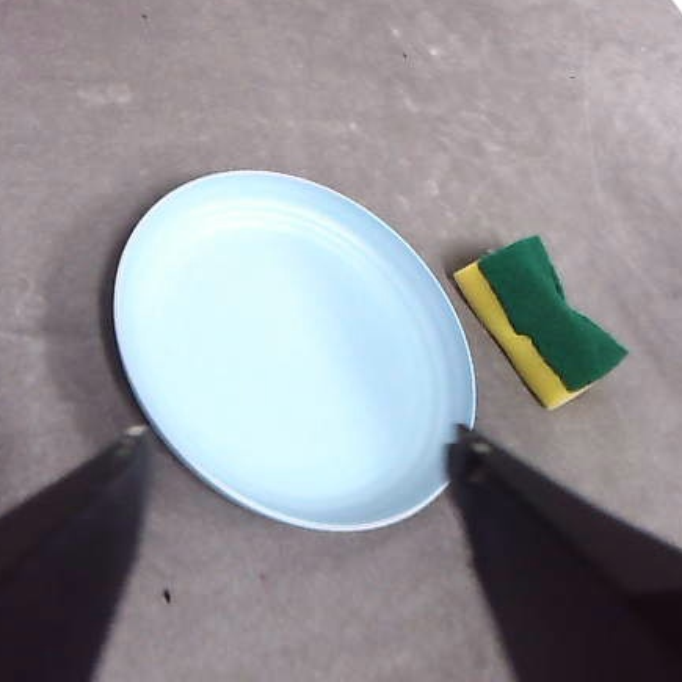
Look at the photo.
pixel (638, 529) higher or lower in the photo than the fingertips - lower
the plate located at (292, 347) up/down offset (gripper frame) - down by 3 in
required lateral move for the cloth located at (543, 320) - right
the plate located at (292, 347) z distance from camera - 15 in
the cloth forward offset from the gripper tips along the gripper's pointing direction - 12 in
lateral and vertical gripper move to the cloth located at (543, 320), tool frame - right by 6 in and down by 4 in
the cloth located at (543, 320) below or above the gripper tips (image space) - above
